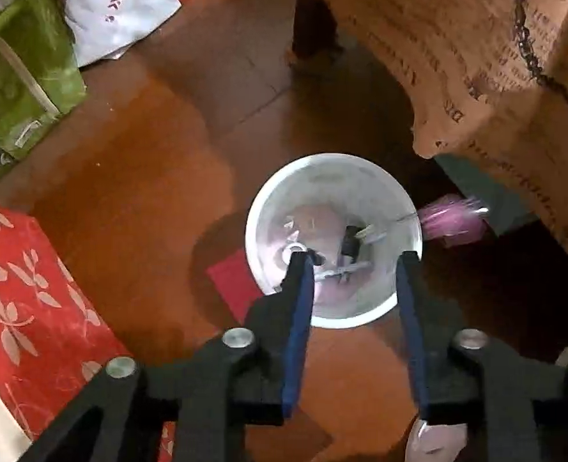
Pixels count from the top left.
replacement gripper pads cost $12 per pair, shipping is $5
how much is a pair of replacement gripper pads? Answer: A pair of replacement gripper pads costs $12.
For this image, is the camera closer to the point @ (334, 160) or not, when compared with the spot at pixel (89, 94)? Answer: yes
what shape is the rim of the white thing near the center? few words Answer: round, like a circle
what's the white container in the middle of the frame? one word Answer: Bowl
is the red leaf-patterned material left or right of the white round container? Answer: The red leaf-patterned material is to the left of the white round container.
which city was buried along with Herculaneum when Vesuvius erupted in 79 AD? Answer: Pompeii was buried in the same eruption.
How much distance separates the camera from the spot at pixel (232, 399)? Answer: 7.3 cm
